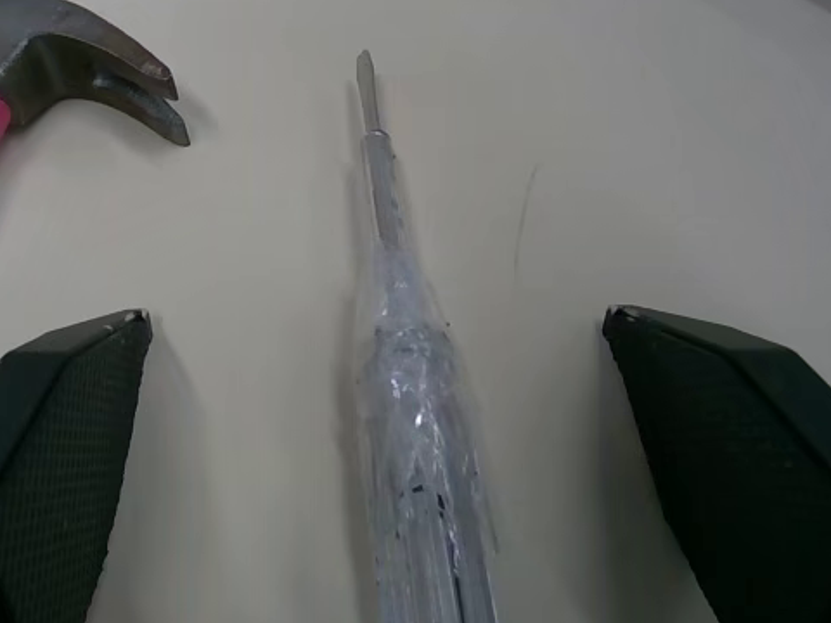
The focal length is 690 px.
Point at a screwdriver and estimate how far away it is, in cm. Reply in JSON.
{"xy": [419, 464], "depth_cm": 8.0}
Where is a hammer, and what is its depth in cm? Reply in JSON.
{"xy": [7, 52], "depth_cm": 11.5}
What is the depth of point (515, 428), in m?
0.095
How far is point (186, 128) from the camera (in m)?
0.122
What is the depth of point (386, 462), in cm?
8.2
